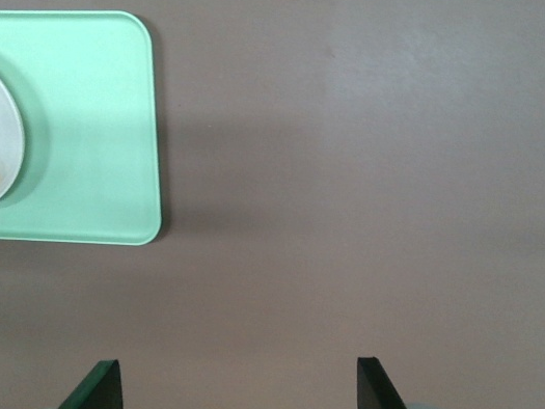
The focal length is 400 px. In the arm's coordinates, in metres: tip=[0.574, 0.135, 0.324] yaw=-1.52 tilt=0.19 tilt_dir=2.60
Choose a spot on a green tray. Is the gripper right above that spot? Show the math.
Green tray: pixel (75, 69)
Where the gripper would land: (283, 194)
Gap right in the picture: about -0.235 m
Gap up in the picture: about 0.144 m
Picture right, in the arm's axes = (cos(yaw), sin(yaw)) = (cos(-1.52), sin(-1.52)) = (0.051, -0.999)
Picture up, in the arm's axes = (-sin(yaw), cos(yaw)) = (0.999, 0.051)
Move = gap right * picture right + gap up * picture up = -0.235 * (0.051, -0.999) + 0.144 * (0.999, 0.051) = (0.132, 0.242) m
Target = tip + move = (0.574, 0.135) + (0.132, 0.242) = (0.706, 0.377) m
Length of the move = sqrt(0.132^2 + 0.242^2) = 0.276 m
Lined up (within 0.02 m)? 0.276 >= 0.02, so no
